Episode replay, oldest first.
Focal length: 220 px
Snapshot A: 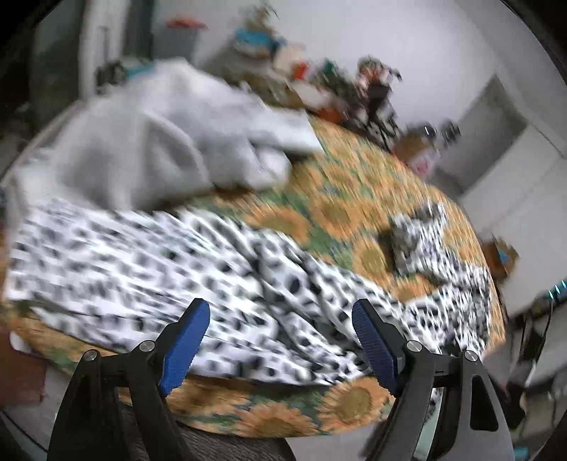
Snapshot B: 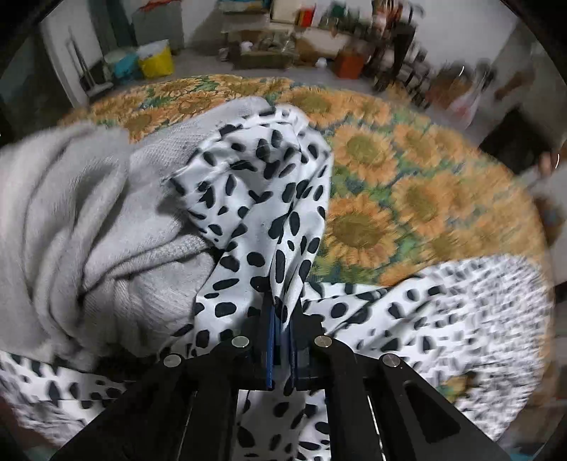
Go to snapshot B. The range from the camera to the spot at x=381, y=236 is 20.4 centimetres.
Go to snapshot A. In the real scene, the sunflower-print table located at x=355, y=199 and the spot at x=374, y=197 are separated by 6.0 centimetres, point to point.
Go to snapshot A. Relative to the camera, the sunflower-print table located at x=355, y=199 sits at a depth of 36.3 centimetres.
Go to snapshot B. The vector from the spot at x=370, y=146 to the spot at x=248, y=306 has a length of 24.4 centimetres.
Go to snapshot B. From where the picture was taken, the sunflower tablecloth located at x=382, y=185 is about 22.8 centimetres away.
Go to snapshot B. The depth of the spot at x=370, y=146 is 24.7 centimetres.
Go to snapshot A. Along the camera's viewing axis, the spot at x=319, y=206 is 32.7 centimetres out.
